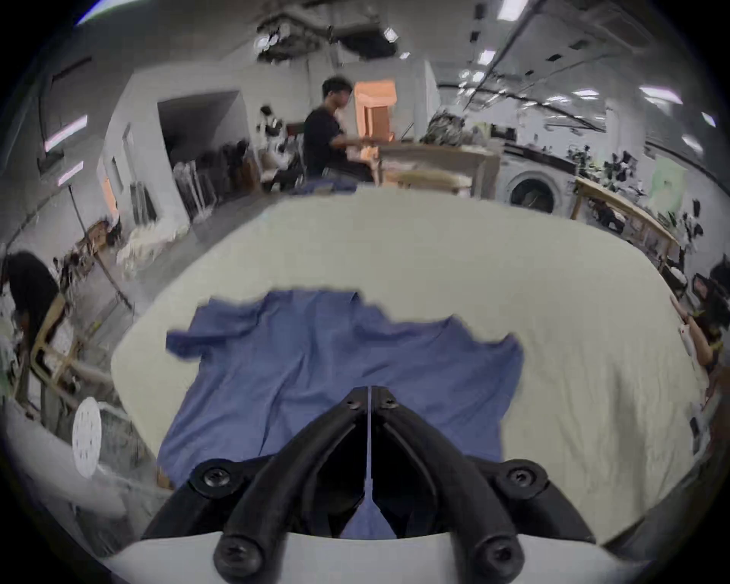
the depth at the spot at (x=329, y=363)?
About 28.5 cm.
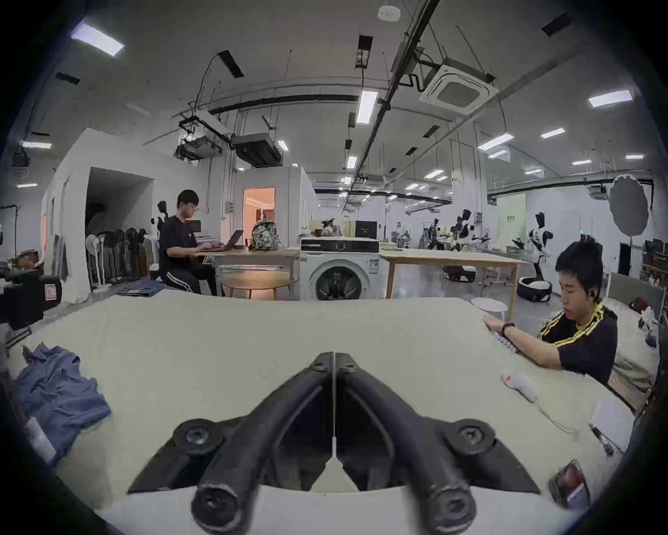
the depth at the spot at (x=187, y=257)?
About 150.2 cm.
